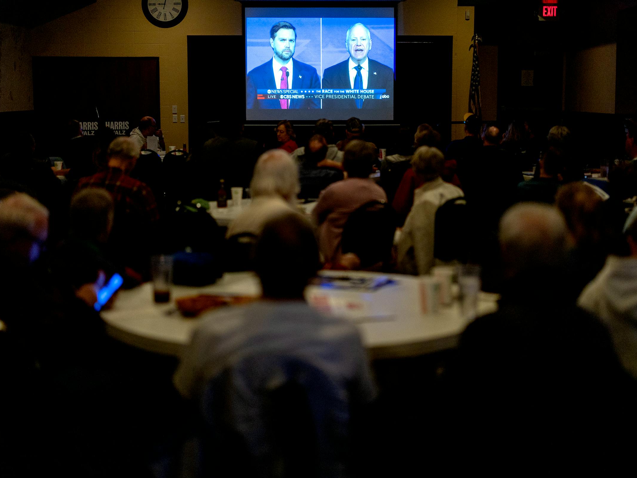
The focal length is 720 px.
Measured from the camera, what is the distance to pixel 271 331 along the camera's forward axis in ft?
5.24

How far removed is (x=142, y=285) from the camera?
2.95 meters

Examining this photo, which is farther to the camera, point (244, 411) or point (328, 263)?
point (328, 263)

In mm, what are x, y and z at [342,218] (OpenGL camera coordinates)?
(141, 118, -4215)

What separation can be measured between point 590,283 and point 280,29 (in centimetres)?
879

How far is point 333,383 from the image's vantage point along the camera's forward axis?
63.1 inches

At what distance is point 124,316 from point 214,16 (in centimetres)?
920

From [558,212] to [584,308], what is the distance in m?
0.94

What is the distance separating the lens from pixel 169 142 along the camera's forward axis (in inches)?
434

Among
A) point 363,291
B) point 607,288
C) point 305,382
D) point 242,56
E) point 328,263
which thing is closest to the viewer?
point 305,382

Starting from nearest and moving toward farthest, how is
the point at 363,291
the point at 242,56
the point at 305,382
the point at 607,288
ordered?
1. the point at 305,382
2. the point at 607,288
3. the point at 363,291
4. the point at 242,56

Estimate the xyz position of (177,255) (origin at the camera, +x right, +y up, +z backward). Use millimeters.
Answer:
(-558, -67, -2843)

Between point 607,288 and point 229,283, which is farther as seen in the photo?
point 229,283

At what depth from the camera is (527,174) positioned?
7.32 m

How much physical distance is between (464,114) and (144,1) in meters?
5.14

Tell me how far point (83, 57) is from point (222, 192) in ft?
22.8

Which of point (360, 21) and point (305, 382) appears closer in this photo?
point (305, 382)

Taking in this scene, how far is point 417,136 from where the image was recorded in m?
6.24

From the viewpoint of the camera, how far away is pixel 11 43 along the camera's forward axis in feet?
32.6

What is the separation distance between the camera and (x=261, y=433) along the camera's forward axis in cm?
161

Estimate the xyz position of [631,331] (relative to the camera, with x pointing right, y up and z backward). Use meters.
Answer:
(0.98, -0.29, -2.25)

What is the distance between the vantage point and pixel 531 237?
1959 millimetres

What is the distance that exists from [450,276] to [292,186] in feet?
3.58
